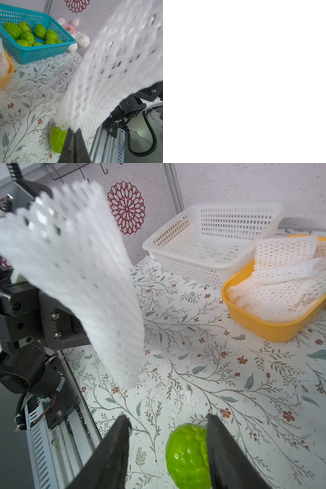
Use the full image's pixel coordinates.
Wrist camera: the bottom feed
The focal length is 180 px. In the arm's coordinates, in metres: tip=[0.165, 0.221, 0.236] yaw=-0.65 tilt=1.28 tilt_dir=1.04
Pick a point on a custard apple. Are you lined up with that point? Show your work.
Custard apple: pixel (187, 453)
Where the gripper would land if it went straight down: (230, 485)
Error right in the image ~ -0.039 m
Error up in the image ~ 0.023 m
Image right, in the arm's axes = (cos(yaw), sin(yaw)) = (cos(-0.65), sin(-0.65)) = (0.796, -0.605)
Image up, in the arm's axes = (-sin(yaw), cos(yaw)) = (0.605, 0.796)
Move = error right * image right + error up * image up = -0.039 * (0.796, -0.605) + 0.023 * (0.605, 0.796) = (-0.017, 0.042) m
New position = tip + move = (0.165, 0.221) + (-0.017, 0.042) = (0.148, 0.263) m
Distance to move = sqrt((-0.017)**2 + 0.042**2) = 0.045 m
Lined up (within 0.02 m)? 0.045 >= 0.02, so no
